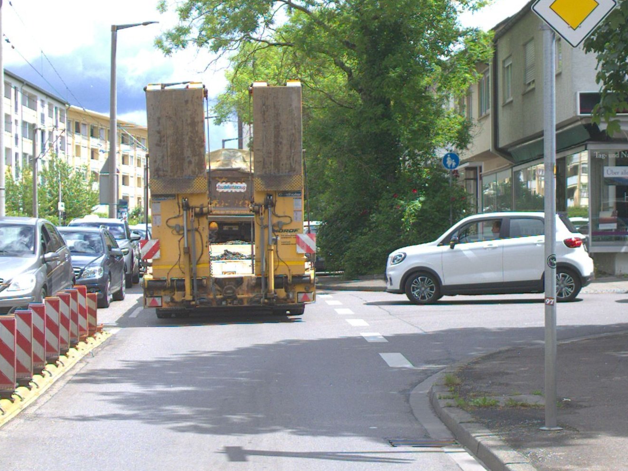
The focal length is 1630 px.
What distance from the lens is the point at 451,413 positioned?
13030 mm

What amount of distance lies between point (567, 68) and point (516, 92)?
7479mm

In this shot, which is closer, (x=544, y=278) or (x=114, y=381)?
(x=114, y=381)

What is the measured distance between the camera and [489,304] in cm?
2830

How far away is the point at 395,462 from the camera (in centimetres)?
1055

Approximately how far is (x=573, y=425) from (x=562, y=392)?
2318mm

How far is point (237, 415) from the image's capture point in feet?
42.3

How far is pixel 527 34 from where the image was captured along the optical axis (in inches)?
1703

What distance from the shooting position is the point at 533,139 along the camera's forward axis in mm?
42783

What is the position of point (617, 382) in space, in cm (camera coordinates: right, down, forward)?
(261, 126, 1416)

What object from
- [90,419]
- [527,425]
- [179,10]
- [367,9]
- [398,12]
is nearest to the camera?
[527,425]

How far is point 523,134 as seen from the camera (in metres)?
44.4

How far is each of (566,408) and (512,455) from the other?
2.45 metres

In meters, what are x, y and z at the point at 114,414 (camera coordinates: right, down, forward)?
(-1.57, 1.40, 12.77)

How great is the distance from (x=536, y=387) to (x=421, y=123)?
26.9 metres

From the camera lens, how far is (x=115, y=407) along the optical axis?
43.3ft

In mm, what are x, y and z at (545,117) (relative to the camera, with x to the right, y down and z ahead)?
(5745, -2913, 40778)

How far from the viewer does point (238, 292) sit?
23.6m

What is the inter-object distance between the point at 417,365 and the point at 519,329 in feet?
15.3

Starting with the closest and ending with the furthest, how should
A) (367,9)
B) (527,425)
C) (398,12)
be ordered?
(527,425)
(398,12)
(367,9)

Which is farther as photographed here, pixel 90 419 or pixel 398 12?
pixel 398 12

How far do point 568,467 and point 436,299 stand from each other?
734 inches
